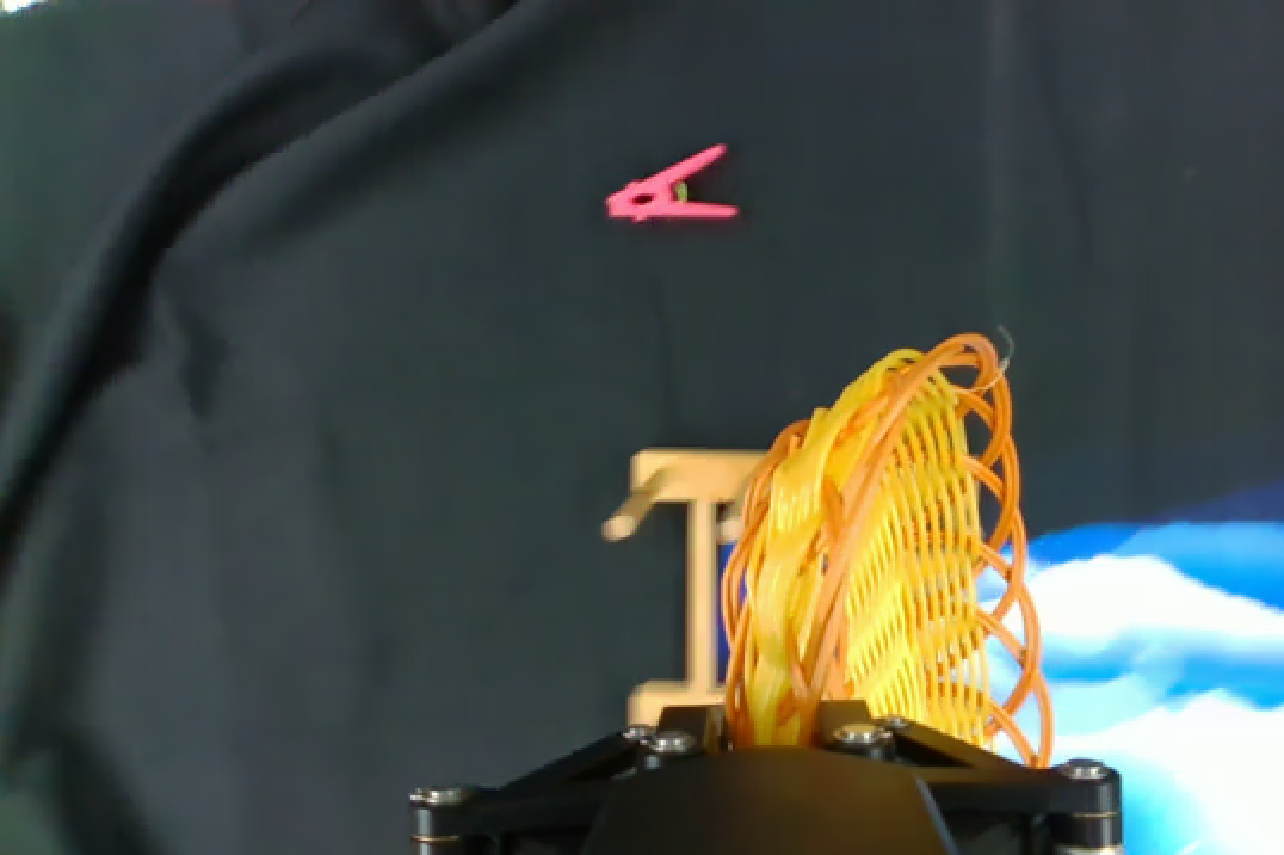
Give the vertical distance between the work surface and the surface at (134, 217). 2.5 centimetres
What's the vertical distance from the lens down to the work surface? 49.3 centimetres
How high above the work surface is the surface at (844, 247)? 0.0 centimetres
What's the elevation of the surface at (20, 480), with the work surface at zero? 1.8 centimetres
